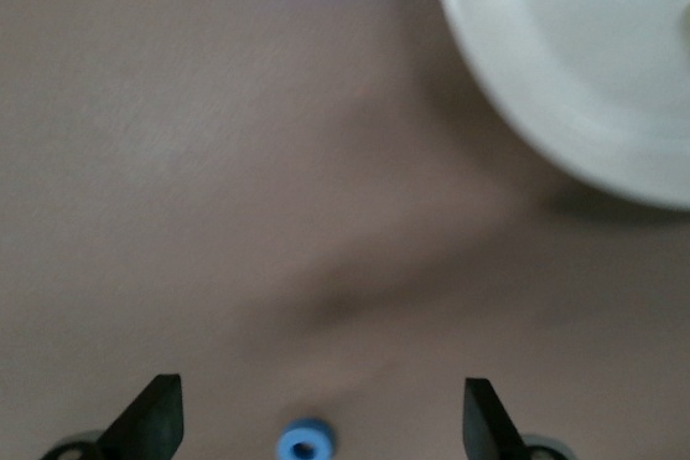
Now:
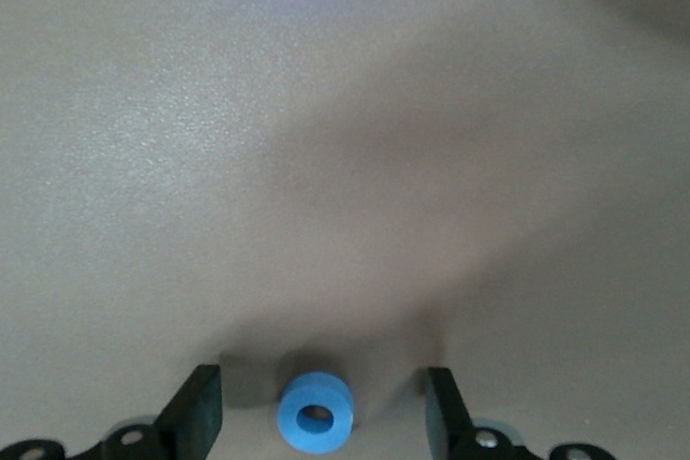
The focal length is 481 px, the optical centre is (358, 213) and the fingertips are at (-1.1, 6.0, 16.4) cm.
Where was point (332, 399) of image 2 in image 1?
[315, 439]
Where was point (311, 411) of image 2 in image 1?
[300, 446]
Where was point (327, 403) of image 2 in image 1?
[312, 442]
